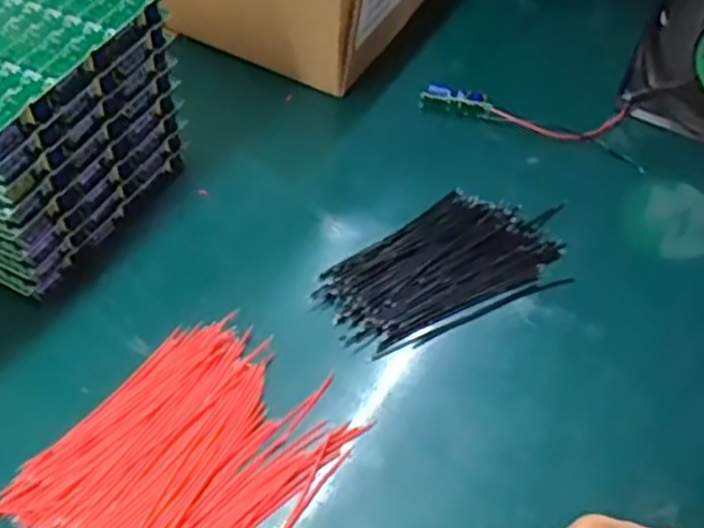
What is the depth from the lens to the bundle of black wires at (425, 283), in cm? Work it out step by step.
Opposite edges: (329, 307), (557, 211)
Physical size across the view ≈ 12.3 cm
Size in pixels = √((557 - 329)² + (307 - 211)²) = 247 px
Focal length ≈ 750 px
Depth = focal length · physical size / size in pixels = 750 · 12.3 / 247 = 37.3 cm
